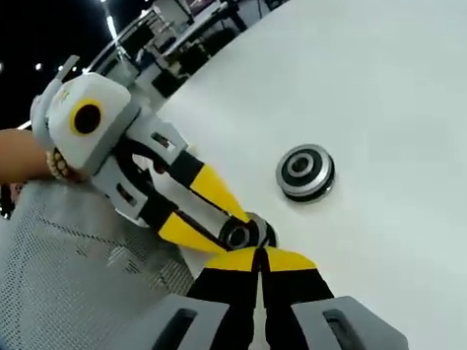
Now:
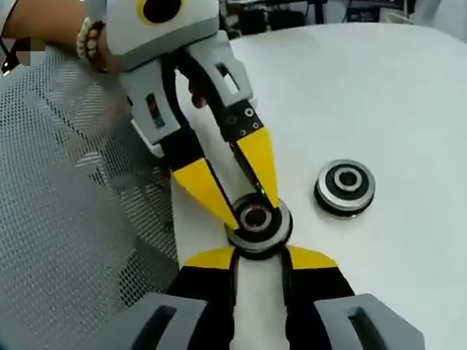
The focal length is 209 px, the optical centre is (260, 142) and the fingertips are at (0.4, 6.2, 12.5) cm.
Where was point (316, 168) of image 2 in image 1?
[273, 168]
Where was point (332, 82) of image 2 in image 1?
[264, 83]
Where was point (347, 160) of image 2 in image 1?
[293, 148]
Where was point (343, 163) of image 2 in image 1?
[292, 153]
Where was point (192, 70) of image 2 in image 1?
[140, 149]
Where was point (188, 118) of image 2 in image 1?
[157, 186]
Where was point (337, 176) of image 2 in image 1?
[290, 168]
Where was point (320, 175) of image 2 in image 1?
[277, 174]
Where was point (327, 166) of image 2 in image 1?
[280, 162]
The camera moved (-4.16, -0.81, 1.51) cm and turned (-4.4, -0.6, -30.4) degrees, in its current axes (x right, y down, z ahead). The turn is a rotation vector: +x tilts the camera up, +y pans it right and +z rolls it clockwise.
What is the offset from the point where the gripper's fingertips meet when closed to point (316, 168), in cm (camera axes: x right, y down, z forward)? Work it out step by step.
Match in image 1: (273, 168)
Lens distortion: small
With the camera's turn undone = (273, 168) rotated by (4.4, 0.6, 30.4) degrees = (264, 156)
Disparity in x = 264 - 316 = -52 px
Pixels from centre = 264 - 260 = 4 px
Depth = (focal length * move right - pixels from centre * move ahead) / disparity = (209 * (-4.16) - 4 * 1.51) / (-52) = (-869.44 - 6.04) / (-52) = -875.48 / (-52) = 16.8 cm
Right of the camera = (x - centre x) * depth / focal length = (316 - 260) * 16.8 / 209 = 4.5 cm
Down from the camera = (y - centre y) * depth / focal length = (168 - 142) * 16.8 / 209 = 2.1 cm
Offset = (right, down, depth) - fingertips = (4.5, 2.1, 16.8) - (0.4, 6.2, 12.5) = (4.1, -4.1, 4.3) cm
Between the fingers? no
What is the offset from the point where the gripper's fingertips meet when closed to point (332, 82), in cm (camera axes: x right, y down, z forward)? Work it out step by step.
Match in image 1: (264, 83)
Lens distortion: too large to triangulate
Depth ~ 26.7 cm
Right of the camera ~ 9.8 cm
Down from the camera ~ -8.3 cm
Offset = (right, down, depth) - fingertips = (9.8, -8.3, 26.7) - (0.4, 6.2, 12.5) = (9.4, -14.5, 14.2) cm
Between the fingers? no
